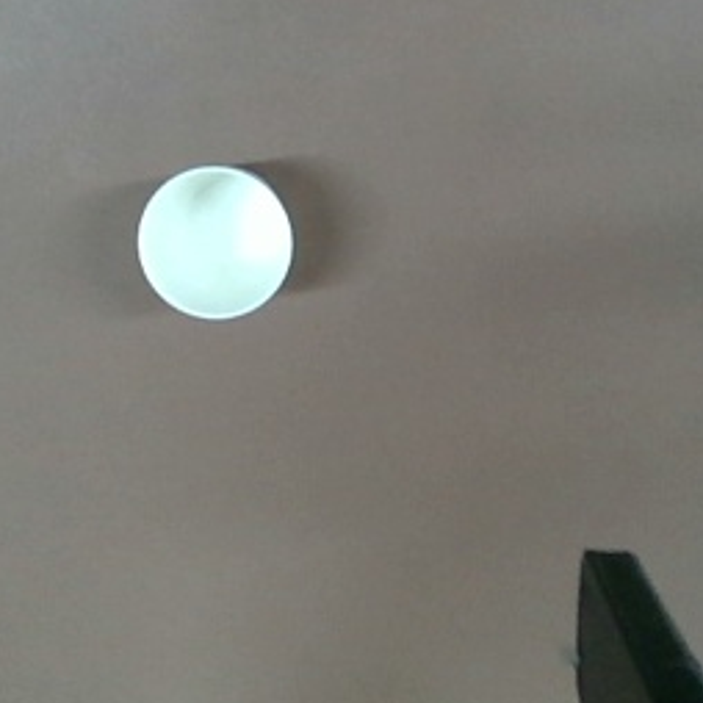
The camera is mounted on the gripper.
Dragging the cup to the right in the image: away from the centre or toward the centre?

toward the centre

Which side edge of the image is the cup not close to, right or left?

right

